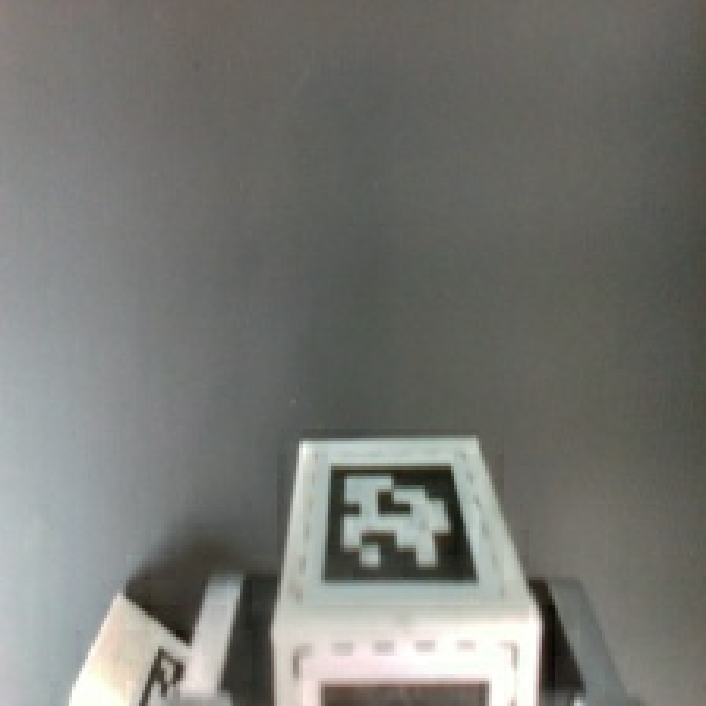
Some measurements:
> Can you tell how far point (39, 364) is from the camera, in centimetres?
Maybe 18.6cm.
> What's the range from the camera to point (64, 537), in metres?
It's about 0.195m away.
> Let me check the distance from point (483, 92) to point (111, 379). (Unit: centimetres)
About 14.8cm, straight-line.
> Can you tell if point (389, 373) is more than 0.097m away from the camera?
yes
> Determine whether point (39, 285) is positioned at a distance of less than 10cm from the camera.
no
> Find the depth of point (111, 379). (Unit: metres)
The depth is 0.187m.
